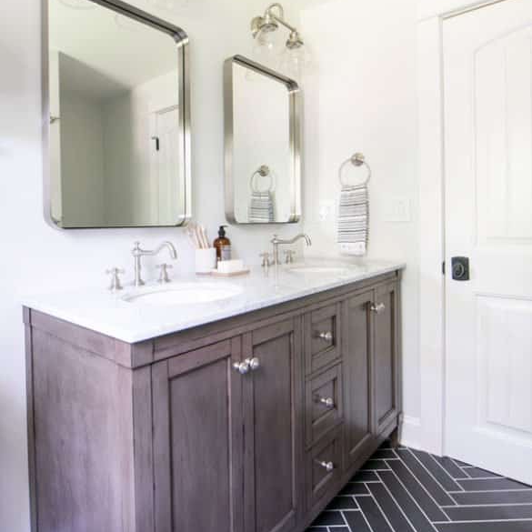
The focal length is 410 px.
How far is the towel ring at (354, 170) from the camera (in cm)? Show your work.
Edge pixels: (356, 152), (356, 187)
Physical size ≈ 19.0 cm
Apparent size = 187 − 152 = 35 px
Distance = focal length × physical size ÷ apparent size = 410 × 19.0 ÷ 35 = 222.6 cm
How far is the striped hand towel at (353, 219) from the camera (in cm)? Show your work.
Edge pixels: (353, 185), (353, 254)
Physical size ≈ 37.3 cm
Apparent size = 254 − 185 = 69 px
Distance = focal length × physical size ÷ apparent size = 410 × 37.3 ÷ 69 = 221.6 cm
